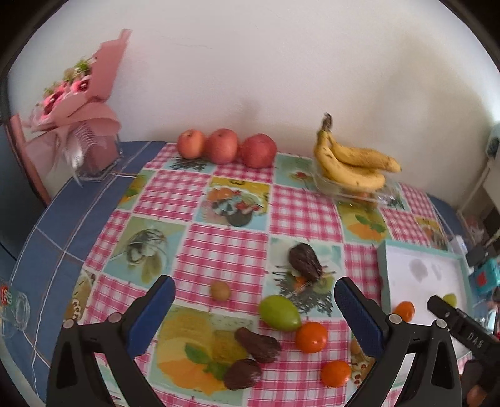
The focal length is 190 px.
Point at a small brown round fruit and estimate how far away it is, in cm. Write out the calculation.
Position in the image: (219, 289)
Endpoints: (220, 280), (220, 301)
Span in pixels = 301 - 280 = 21 px
True span ≈ 2.5 cm
Distance from the camera = focal length · true span / span in pixels = 190 · 2.5 / 21 = 22.6 cm
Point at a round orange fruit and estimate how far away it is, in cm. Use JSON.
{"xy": [311, 337], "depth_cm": 17.2}
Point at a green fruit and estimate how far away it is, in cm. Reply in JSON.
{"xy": [278, 311], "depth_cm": 18.9}
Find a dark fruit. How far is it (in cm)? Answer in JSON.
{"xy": [264, 348], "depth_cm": 16.8}
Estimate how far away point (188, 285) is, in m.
0.231
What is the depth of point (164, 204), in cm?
31.0
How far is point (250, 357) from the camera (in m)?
0.179
